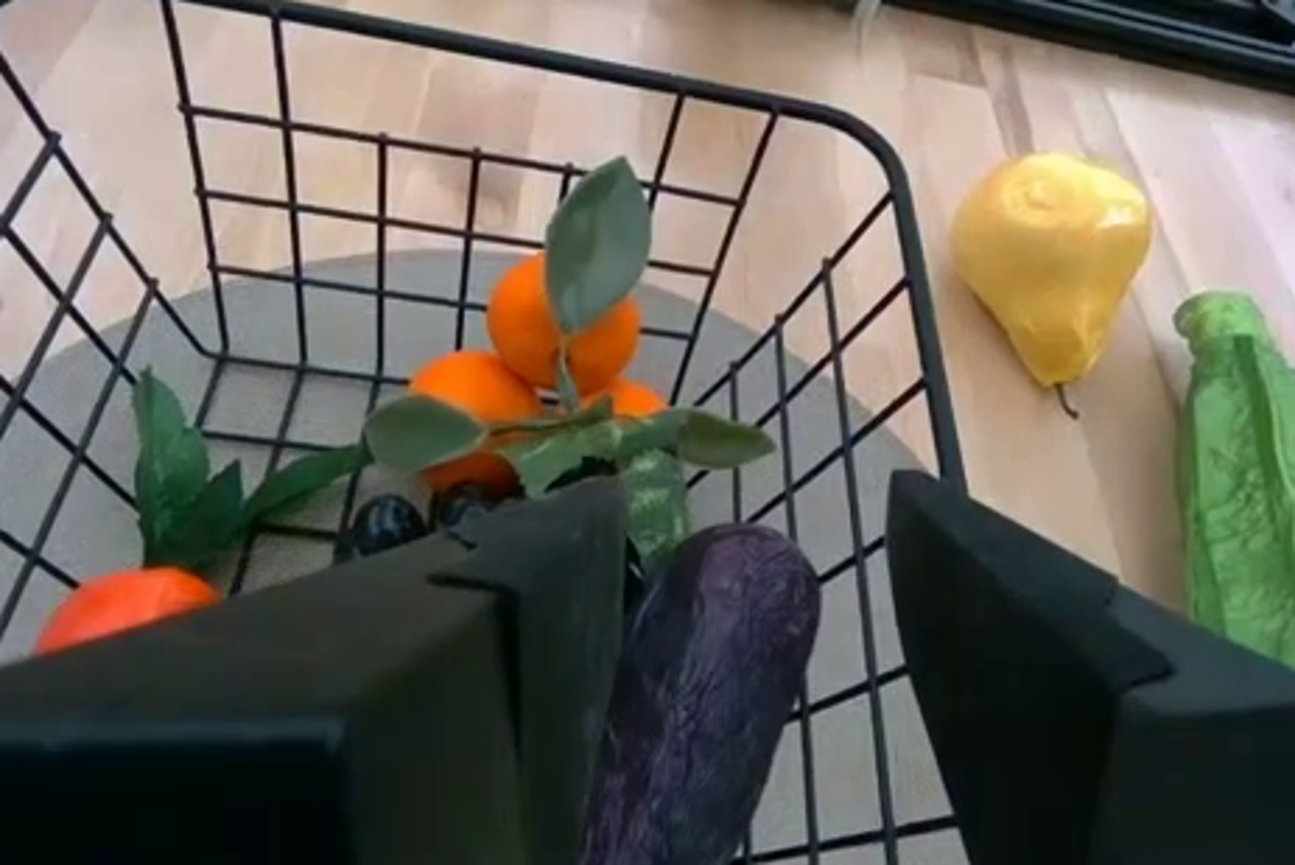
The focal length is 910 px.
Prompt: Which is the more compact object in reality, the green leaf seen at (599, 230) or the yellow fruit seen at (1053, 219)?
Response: green leaf

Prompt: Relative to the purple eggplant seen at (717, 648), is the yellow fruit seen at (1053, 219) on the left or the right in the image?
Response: right

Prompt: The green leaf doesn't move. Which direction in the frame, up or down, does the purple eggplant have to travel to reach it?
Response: up

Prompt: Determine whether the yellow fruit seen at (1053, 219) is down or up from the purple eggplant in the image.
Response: up

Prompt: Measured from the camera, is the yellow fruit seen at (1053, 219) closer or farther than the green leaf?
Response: farther

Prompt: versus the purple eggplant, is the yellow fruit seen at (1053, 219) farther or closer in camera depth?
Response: farther

